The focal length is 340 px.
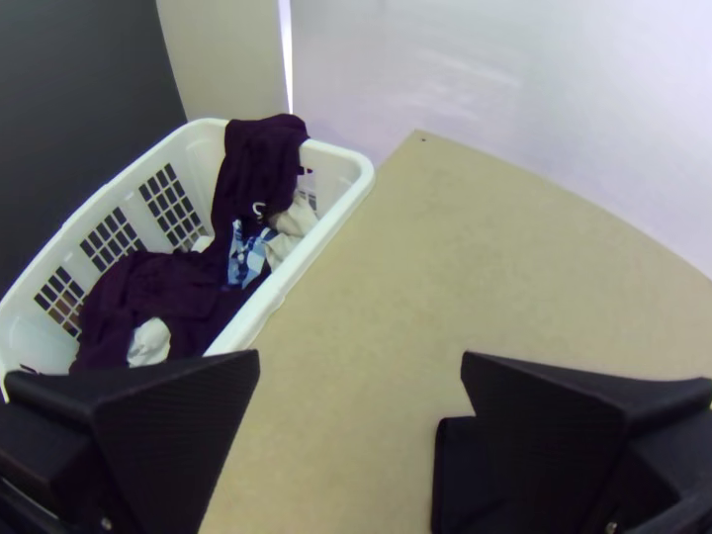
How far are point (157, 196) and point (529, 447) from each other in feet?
2.150

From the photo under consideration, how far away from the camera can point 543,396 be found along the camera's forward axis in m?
0.064

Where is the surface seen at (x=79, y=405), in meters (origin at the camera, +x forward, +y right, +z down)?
(0.037, -0.044, 0.022)

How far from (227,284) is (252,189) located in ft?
0.524

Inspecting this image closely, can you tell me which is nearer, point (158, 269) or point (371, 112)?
point (158, 269)

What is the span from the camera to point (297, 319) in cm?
31.2

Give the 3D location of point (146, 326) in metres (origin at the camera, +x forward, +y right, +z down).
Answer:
(0.457, -0.328, 0.092)

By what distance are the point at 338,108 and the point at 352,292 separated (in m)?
0.547

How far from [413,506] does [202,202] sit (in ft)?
2.075

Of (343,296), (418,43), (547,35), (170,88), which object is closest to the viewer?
(343,296)

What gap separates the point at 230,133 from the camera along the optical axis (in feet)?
1.703

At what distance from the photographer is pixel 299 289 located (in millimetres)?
332

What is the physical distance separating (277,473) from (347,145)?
71.6 cm

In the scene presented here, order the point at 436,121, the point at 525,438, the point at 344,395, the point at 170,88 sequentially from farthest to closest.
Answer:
the point at 170,88 > the point at 436,121 > the point at 344,395 > the point at 525,438

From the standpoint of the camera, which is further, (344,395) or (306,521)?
(344,395)

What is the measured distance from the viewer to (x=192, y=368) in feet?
0.225

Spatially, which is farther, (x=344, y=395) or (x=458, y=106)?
(x=458, y=106)

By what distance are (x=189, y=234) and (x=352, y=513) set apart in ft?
1.987

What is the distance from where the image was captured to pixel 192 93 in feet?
3.171

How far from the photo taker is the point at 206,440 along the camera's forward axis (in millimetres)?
70

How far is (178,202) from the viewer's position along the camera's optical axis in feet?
1.943

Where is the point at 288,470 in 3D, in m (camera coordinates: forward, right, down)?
(0.231, -0.054, 0.160)

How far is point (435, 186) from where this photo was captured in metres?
0.426
